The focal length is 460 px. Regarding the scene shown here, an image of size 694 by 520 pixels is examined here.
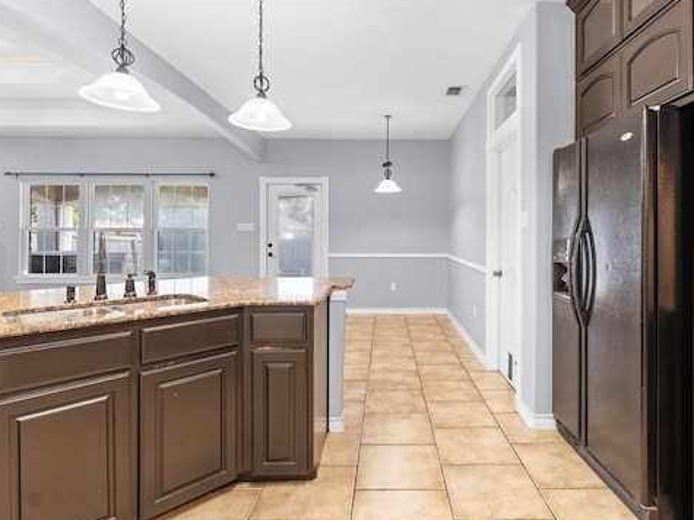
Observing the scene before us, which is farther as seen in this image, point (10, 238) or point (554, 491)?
point (10, 238)

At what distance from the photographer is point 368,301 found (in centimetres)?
707

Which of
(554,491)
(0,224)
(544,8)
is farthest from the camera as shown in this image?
(0,224)

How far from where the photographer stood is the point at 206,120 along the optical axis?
16.0ft

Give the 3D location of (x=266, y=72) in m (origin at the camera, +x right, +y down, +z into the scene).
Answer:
(-0.71, -1.70, 4.16)

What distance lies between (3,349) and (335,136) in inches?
222

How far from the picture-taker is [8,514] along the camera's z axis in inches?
66.4

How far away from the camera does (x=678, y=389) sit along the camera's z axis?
5.85ft

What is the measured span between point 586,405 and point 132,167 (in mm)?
6609

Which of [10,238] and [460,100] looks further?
[10,238]

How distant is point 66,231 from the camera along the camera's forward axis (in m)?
6.99

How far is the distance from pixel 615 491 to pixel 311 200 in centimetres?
567

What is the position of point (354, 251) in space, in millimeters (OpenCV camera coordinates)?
(135, -132, 7051)

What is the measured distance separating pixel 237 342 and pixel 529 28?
8.60ft

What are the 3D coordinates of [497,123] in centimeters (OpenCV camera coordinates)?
(133, -120, 388)

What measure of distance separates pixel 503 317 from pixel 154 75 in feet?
11.5

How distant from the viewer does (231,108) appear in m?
5.37

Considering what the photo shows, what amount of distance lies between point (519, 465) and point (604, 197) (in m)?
1.46

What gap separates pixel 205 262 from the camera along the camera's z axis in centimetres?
703

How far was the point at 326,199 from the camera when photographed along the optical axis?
701 centimetres

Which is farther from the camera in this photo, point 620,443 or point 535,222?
point 535,222

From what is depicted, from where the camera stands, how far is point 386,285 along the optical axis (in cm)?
703

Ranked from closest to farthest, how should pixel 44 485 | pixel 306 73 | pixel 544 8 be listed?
pixel 44 485
pixel 544 8
pixel 306 73
